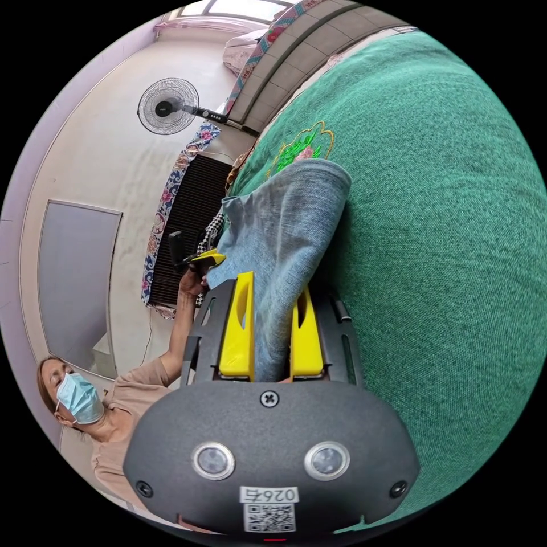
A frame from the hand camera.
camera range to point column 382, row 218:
10.1 centimeters.
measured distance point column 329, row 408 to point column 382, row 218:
12.3 centimeters.
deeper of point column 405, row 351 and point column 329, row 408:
Point column 405, row 351.
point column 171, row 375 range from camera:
42.5 centimeters.
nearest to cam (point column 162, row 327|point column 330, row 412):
Point column 330, row 412.
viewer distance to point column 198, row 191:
122.1 centimeters.
